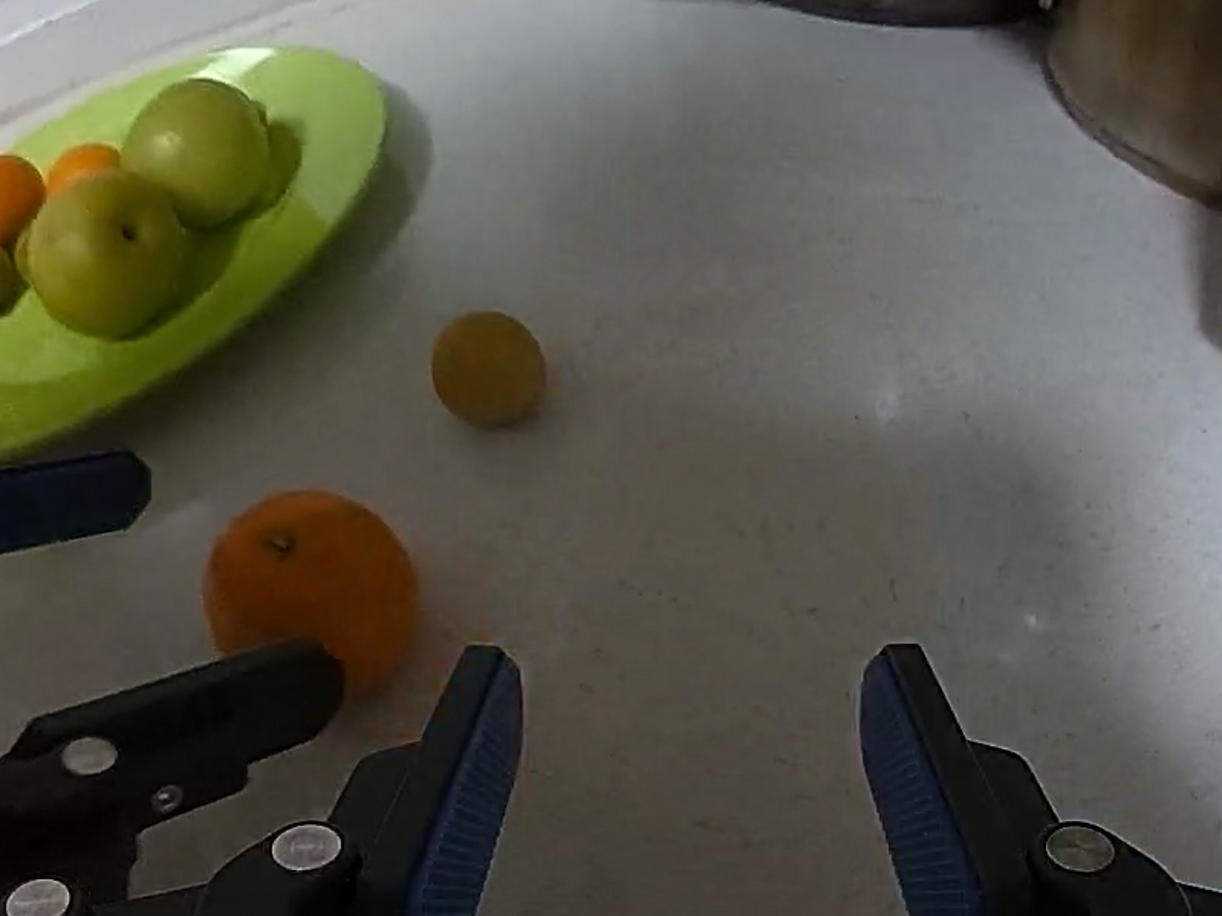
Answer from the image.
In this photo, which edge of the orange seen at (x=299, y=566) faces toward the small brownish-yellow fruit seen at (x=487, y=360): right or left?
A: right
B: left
A
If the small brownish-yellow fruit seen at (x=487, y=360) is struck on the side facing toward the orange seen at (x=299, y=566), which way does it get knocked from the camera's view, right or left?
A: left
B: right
B
